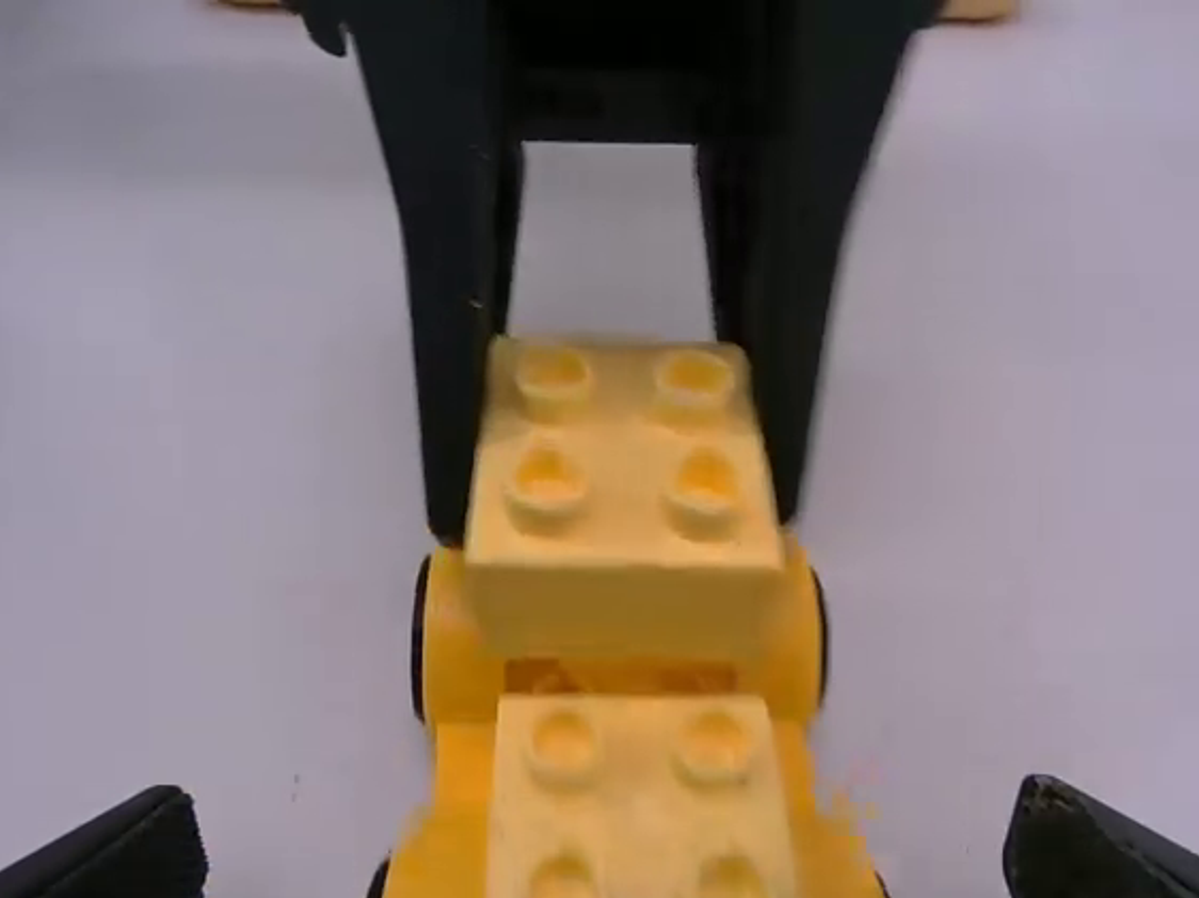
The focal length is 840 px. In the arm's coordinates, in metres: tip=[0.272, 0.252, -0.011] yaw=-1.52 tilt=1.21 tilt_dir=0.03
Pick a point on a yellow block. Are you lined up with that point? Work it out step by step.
Yellow block: at (628, 600)
Going straight down, the gripper lands at: (601, 828)
Gap right in the image ~ 0.002 m
Gap up in the image ~ 0.014 m
Image right, in the arm's axes = (cos(yaw), sin(yaw)) = (cos(-1.52), sin(-1.52)) = (0.051, -0.999)
Image up, in the arm's axes = (-sin(yaw), cos(yaw)) = (0.999, 0.051)
Move = gap right * image right + gap up * image up = 0.002 * (0.051, -0.999) + 0.014 * (0.999, 0.051) = (0.014, -0.001) m
Target = tip + move = (0.272, 0.252) + (0.014, -0.001) = (0.286, 0.251) m
Length of the move = sqrt(0.014**2 + (-0.001)**2) = 0.014 m
Lined up (within 0.02 m)? 0.014 < 0.02, so yes
